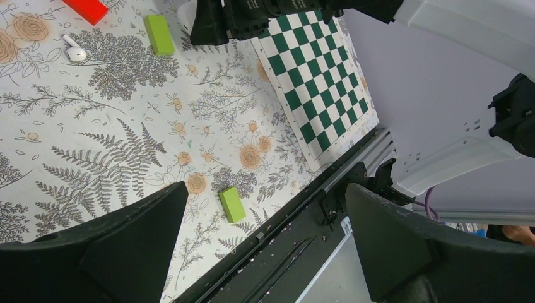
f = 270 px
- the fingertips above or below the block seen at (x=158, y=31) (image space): below
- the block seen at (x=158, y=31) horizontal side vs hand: left
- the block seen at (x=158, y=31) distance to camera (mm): 362
